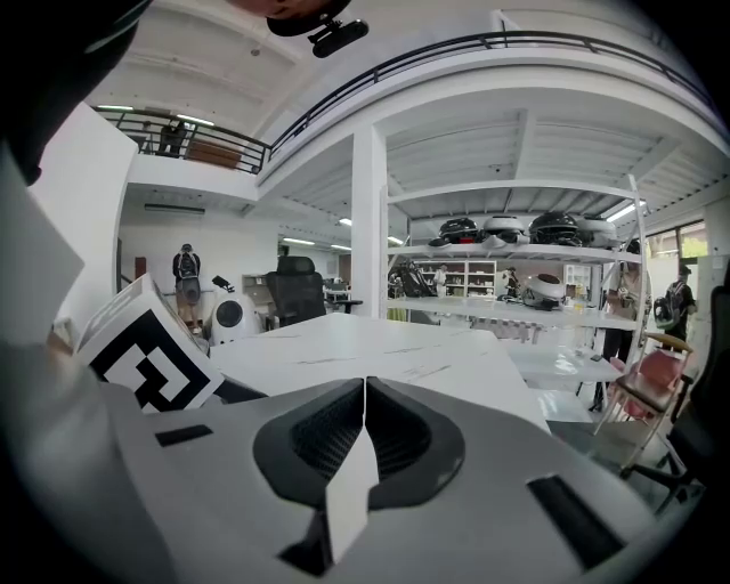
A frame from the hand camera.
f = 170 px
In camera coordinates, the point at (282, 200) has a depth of 293cm.
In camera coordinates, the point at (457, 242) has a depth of 106cm.
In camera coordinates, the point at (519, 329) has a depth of 180cm.
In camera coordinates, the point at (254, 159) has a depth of 246cm.
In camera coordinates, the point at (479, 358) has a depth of 35cm.
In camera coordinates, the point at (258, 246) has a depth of 377cm.
